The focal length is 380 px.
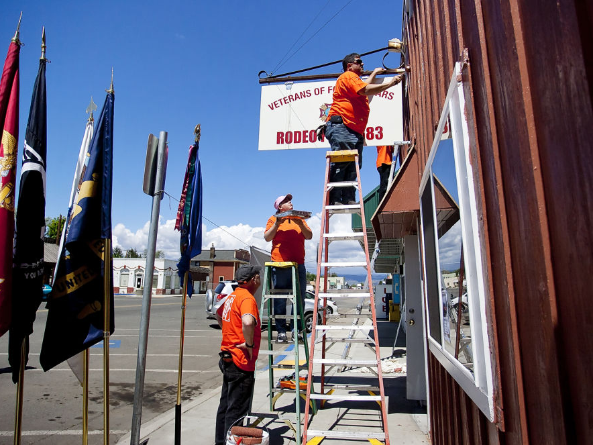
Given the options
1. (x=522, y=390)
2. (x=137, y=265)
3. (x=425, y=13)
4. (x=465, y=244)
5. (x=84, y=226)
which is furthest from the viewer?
(x=137, y=265)

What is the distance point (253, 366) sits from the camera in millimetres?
3532

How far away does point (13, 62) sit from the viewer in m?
2.56

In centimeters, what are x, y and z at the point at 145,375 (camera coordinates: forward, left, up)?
(714, 288, -292)

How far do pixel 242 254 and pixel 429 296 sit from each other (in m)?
61.1

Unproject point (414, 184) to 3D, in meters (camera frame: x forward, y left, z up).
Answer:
(4.04, -1.25, 0.40)

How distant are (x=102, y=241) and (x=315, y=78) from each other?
4529mm

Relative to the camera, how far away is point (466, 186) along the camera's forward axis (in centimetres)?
169

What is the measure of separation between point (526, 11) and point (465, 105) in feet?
2.05

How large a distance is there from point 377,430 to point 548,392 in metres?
3.47

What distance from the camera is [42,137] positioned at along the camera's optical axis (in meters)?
2.64

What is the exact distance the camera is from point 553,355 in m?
0.98

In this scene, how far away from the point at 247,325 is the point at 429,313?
5.26 feet

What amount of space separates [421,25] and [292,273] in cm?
283

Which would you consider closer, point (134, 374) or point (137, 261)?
point (134, 374)

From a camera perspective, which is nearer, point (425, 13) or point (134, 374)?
point (425, 13)

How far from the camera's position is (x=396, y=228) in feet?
16.7

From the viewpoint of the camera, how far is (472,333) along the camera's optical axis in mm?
1602

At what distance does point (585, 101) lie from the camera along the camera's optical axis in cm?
78

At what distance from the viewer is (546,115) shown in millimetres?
971

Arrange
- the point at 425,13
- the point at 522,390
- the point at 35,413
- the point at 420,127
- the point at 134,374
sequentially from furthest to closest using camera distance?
the point at 134,374
the point at 35,413
the point at 420,127
the point at 425,13
the point at 522,390

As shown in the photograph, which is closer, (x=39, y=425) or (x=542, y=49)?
(x=542, y=49)

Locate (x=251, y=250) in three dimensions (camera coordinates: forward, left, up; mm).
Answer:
(10012, 1208, -731)
